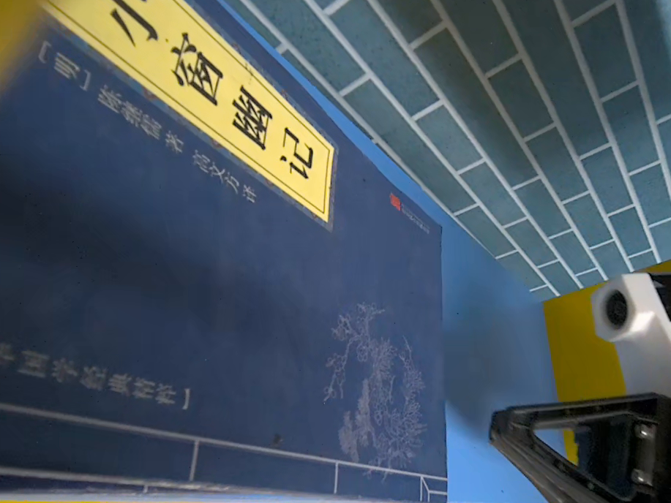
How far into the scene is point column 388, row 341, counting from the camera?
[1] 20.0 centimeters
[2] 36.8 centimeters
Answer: [1]
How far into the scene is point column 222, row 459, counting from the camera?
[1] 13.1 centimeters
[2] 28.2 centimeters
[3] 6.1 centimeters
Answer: [1]
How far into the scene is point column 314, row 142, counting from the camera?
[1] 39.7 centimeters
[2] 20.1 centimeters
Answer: [2]
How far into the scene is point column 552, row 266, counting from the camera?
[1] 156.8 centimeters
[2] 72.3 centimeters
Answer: [2]
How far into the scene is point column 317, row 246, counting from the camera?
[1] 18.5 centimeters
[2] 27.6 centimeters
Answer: [1]
